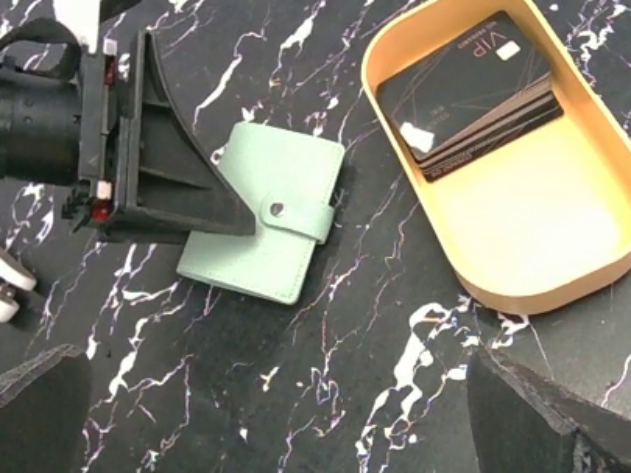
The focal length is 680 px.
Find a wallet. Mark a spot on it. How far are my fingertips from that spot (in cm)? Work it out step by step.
Where the fingertips would meet: pixel (273, 362), depth ≈ 14.9 cm
Wallet: pixel (278, 165), depth ≈ 41.9 cm
Forward = object depth − fingertip depth = 41.9 − 14.9 = 27.0 cm
Right of the fingertips ≈ -1.2 cm
Down from the fingertips ≈ -9.0 cm
Total distance = √(forward² + right² + down²) = √(27.0² + (-1.2)² + (-9.0)²) = 28.5 cm
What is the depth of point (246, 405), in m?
0.394
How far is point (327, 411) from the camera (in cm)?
37.5
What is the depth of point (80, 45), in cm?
34.9
